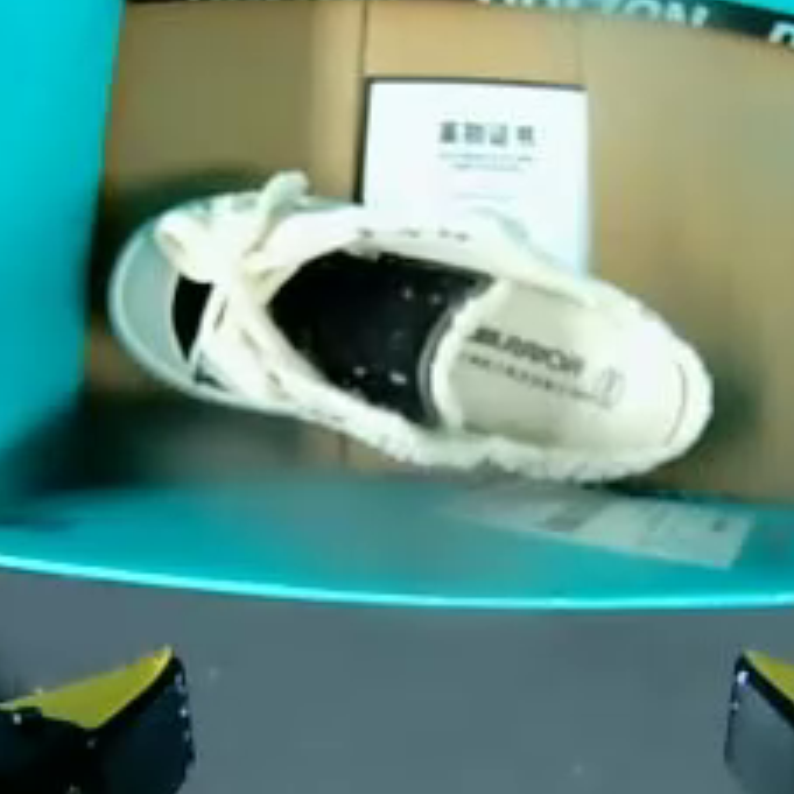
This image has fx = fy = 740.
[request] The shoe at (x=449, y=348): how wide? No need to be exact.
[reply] Somewhere near 8 cm.
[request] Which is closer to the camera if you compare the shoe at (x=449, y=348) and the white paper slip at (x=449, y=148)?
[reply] Pretty sure it's the shoe.
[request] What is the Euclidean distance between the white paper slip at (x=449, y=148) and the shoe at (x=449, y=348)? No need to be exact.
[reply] Estimated: 14 cm.
